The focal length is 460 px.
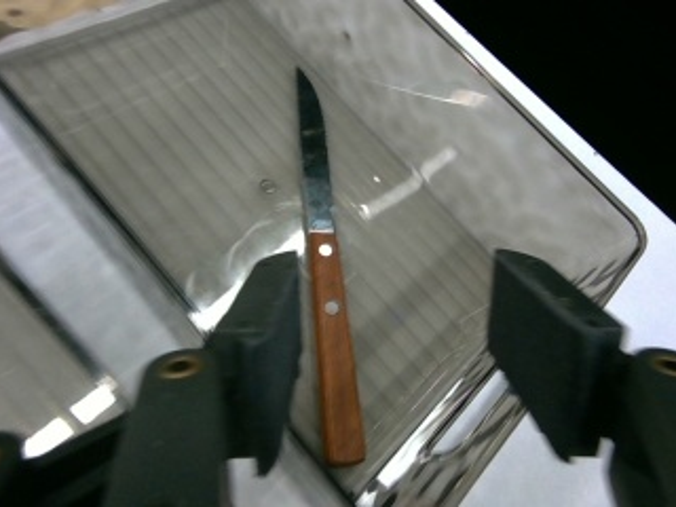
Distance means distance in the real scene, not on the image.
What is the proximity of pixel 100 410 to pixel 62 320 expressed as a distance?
38 mm

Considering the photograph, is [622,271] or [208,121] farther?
[208,121]

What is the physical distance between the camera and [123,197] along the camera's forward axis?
0.21 meters

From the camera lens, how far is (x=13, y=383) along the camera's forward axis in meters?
0.17

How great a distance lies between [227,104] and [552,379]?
214 millimetres

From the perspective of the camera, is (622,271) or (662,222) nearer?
(622,271)

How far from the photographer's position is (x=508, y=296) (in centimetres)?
9.4

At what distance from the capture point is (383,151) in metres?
0.26

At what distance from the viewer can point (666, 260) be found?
27.6 centimetres

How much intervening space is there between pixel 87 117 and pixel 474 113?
7.08 inches

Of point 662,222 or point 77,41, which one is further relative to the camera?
point 662,222

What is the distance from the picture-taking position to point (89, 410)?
17.1cm

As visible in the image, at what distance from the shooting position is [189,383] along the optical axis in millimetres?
65

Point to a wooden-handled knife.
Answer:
[326,286]

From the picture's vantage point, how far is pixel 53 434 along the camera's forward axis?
166 mm

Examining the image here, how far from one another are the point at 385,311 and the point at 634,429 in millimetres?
157

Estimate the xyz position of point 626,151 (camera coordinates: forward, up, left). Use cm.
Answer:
(53.1, 12.3, -34.6)

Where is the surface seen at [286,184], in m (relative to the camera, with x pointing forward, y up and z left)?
(0.231, 0.034, 0.026)
